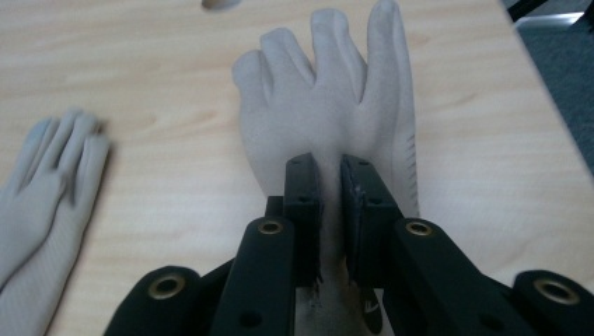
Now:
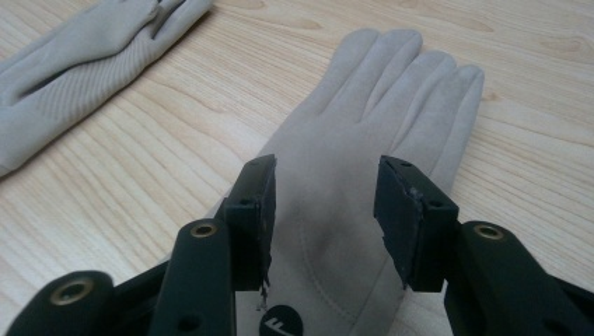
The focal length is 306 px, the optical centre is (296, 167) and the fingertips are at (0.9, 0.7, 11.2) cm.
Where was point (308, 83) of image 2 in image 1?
[237, 167]
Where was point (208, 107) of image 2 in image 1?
[165, 236]
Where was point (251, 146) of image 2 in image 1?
[225, 247]
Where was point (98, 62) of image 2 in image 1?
[33, 257]
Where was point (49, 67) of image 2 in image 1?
out of view
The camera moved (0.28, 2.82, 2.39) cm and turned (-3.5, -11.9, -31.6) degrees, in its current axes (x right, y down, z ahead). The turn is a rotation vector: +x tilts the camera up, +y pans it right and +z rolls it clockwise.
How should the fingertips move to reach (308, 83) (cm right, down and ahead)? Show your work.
Same point in image 1: (237, 167)
Lens distortion: small
With the camera's turn undone = (237, 167) rotated by (3.5, 11.9, 31.6) degrees = (312, 136)
Shift in y = 136 - 83 = 53 px
Pixels from centre = 136 - 167 = -31 px
Depth = (focal length · move down - pixels from centre · move ahead) / shift = (306 · 2.82 - (-31) · 2.39) / 53 = (862.92 - (-74.09)) / 53 = 937.01 / 53 = 17.7 cm
Right of the camera = (x - centre x) · depth / focal length = (308 - 296) · 17.7 / 306 = 0.7 cm
Down from the camera = (y - centre y) · depth / focal length = (83 - 167) · 17.7 / 306 = -4.9 cm
From the fingertips = (right, down, depth) - fingertips = (0.7, -4.9, 17.7) - (0.9, 0.7, 11.2) = (-0.2, -5.6, 6.5) cm
Between the fingers? no
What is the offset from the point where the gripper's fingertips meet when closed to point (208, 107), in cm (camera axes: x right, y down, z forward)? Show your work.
Same point in image 1: (165, 236)
Lens distortion: small
With the camera's turn undone = (165, 236) rotated by (3.5, 11.9, 31.6) degrees = (222, 157)
Shift in y = 157 - 107 = 50 px
Pixels from centre = 157 - 167 = -10 px
Depth = (focal length · move down - pixels from centre · move ahead) / shift = (306 · 2.82 - (-10) · 2.39) / 50 = (862.92 - (-23.9)) / 50 = 886.82 / 50 = 17.7 cm
Right of the camera = (x - centre x) · depth / focal length = (208 - 296) · 17.7 / 306 = -5.1 cm
Down from the camera = (y - centre y) · depth / focal length = (107 - 167) · 17.7 / 306 = -3.5 cm
From the fingertips = (right, down, depth) - fingertips = (-5.1, -3.5, 17.7) - (0.9, 0.7, 11.2) = (-6.0, -4.2, 6.5) cm
Between the fingers? no
